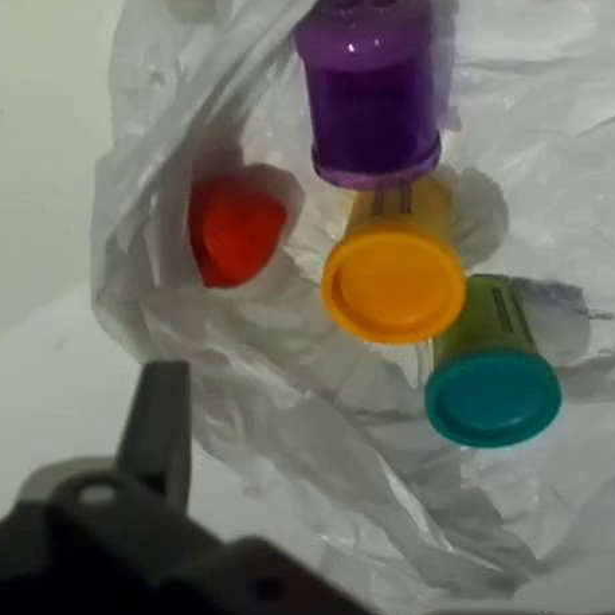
the orange-yellow lid at 395,271 aperture needed	50 millimetres
the purple cup range from camera	302 millimetres
